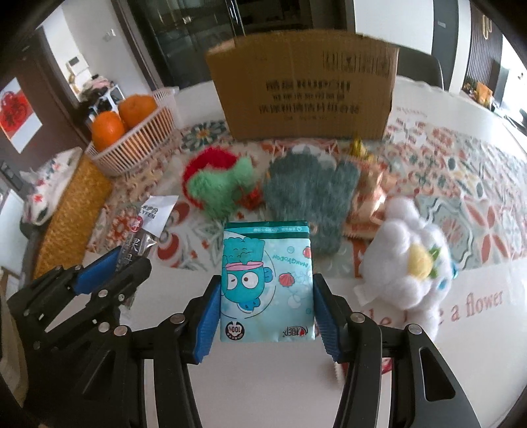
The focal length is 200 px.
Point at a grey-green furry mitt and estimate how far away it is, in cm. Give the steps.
Position in the image: (310, 194)
Endpoints: (262, 187), (348, 212)
Size in the image = sqrt((348 - 262)^2 + (212 - 187)^2) = 90 px
Real size ≈ 8.1 cm
Depth = focal length * real size / size in the image = 200 * 8.1 / 90 = 18.0 cm
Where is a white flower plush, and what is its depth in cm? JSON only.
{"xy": [408, 260], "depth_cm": 11.3}
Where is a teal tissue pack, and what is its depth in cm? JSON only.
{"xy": [267, 280], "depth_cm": 10.4}
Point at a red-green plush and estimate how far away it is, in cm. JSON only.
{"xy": [217, 188], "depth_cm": 19.1}
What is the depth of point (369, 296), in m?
0.16
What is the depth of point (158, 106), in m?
0.30
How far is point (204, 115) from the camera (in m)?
0.38
